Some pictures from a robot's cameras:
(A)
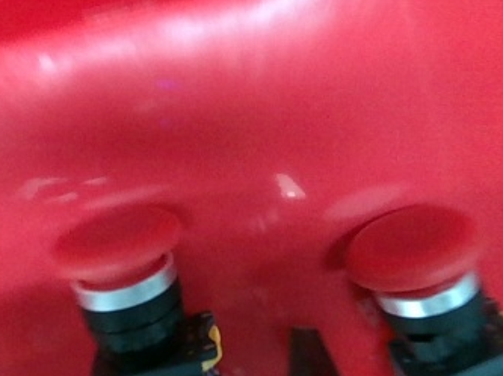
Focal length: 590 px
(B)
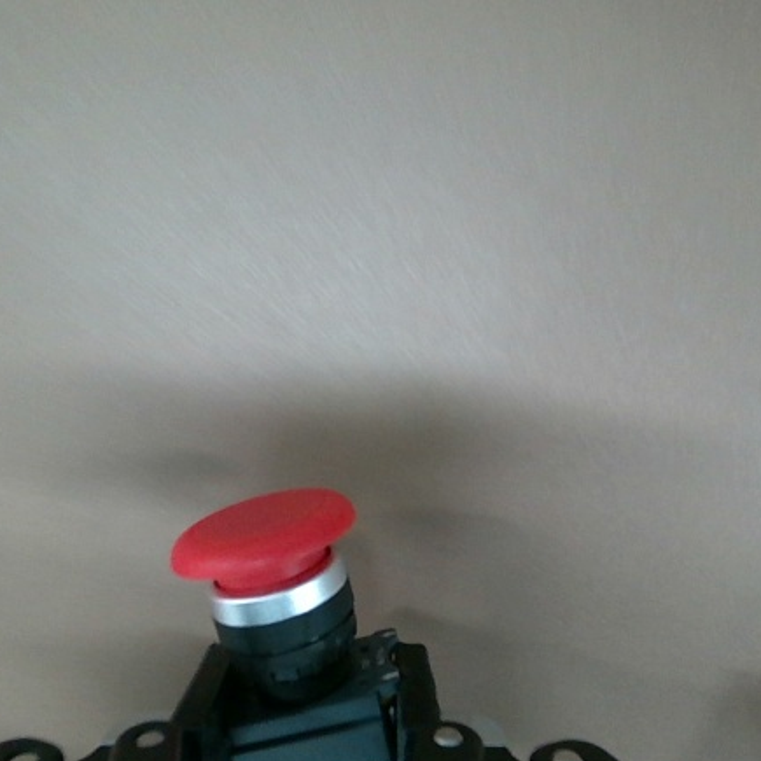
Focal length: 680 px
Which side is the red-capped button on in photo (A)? right
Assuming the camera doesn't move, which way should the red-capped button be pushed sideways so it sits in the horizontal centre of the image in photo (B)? right
